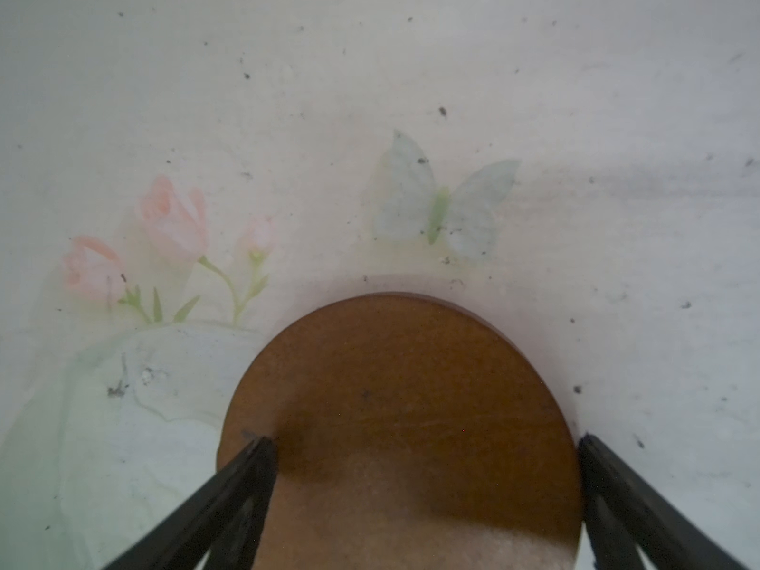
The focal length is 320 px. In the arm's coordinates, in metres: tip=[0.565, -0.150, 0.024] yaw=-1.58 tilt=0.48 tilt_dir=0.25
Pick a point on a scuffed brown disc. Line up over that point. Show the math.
Scuffed brown disc: pixel (411, 418)
Where the gripper would land: (423, 459)
Offset right in the picture ≈ -0.003 m
Offset up in the picture ≈ 0.013 m
Picture right, in the arm's axes = (cos(yaw), sin(yaw)) = (cos(-1.58), sin(-1.58)) = (-0.009, -1.000)
Picture up, in the arm's axes = (-sin(yaw), cos(yaw)) = (1.000, -0.009)
Move = offset right * picture right + offset up * picture up = -0.003 * (-0.009, -1.000) + 0.013 * (1.000, -0.009) = (0.013, 0.003) m
Target = tip + move = (0.565, -0.150) + (0.013, 0.003) = (0.578, -0.147) m
Length of the move = sqrt(0.013^2 + 0.003^2) = 0.013 m
Lined up already (within 0.02 m)? 0.013 < 0.02, so yes
